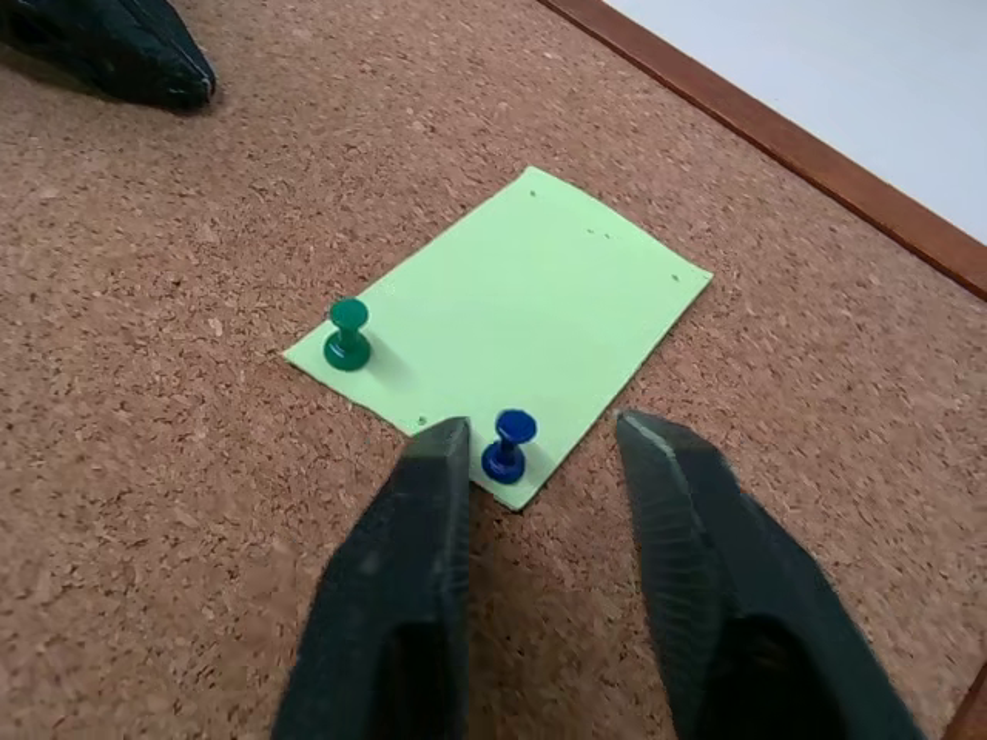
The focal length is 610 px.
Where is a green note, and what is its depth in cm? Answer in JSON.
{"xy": [532, 309], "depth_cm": 12.6}
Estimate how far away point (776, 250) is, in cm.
14.8
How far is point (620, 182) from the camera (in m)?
0.154
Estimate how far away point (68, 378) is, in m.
0.104
